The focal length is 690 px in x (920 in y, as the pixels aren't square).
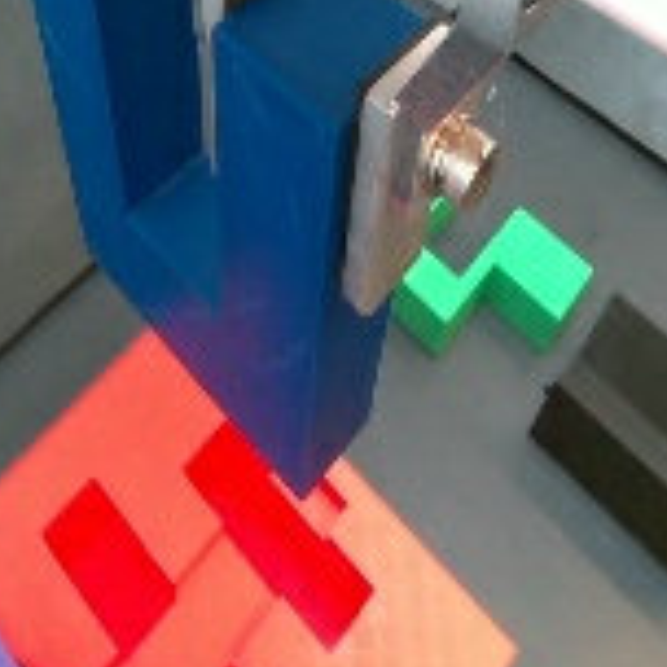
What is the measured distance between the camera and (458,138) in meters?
0.120

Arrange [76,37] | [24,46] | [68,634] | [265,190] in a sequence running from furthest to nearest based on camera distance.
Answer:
[24,46] → [68,634] → [76,37] → [265,190]

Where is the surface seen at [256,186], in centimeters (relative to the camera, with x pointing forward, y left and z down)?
(14.5, 1.6, -2.3)

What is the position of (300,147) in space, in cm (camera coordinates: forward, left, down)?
(12.9, 0.6, -2.6)

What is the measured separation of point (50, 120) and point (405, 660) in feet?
1.093

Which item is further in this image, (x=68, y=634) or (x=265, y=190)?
(x=68, y=634)

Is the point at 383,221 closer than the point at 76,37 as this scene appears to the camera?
Yes

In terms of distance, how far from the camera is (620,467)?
0.405 metres

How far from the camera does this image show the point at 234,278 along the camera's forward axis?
0.168m

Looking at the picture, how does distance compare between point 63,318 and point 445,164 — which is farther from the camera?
point 63,318

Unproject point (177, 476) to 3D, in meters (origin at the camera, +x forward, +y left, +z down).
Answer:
(0.352, 0.081, 0.056)

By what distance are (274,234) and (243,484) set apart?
0.259 m

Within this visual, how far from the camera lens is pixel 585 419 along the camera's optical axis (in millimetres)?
407

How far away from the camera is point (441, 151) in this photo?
119 mm

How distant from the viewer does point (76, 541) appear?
36.3cm

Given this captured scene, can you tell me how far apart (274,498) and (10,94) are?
0.256 metres

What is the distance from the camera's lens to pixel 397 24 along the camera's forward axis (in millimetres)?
137

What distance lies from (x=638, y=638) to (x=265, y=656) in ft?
0.714

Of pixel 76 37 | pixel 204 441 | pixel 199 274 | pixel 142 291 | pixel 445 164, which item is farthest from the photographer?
pixel 204 441

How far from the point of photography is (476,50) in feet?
0.393

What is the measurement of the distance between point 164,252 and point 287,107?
80 mm

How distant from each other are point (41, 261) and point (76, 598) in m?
0.194

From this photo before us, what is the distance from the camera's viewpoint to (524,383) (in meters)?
0.468
